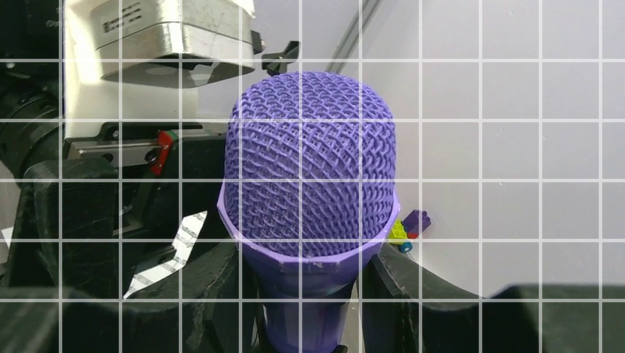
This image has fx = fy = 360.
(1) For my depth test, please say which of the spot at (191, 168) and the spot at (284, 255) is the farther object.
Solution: the spot at (191, 168)
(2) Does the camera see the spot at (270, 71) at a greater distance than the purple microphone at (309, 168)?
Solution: yes
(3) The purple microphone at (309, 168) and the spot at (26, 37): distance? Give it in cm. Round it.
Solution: 15cm
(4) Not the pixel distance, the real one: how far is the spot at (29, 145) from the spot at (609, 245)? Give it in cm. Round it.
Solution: 67cm
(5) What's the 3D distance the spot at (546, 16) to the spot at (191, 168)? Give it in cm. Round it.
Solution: 64cm
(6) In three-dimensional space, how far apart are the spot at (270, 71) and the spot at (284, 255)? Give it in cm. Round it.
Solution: 56cm
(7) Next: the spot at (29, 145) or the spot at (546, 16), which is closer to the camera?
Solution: the spot at (29, 145)
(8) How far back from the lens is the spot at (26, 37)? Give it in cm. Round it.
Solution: 15cm
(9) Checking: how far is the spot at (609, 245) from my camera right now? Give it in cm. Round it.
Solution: 51cm
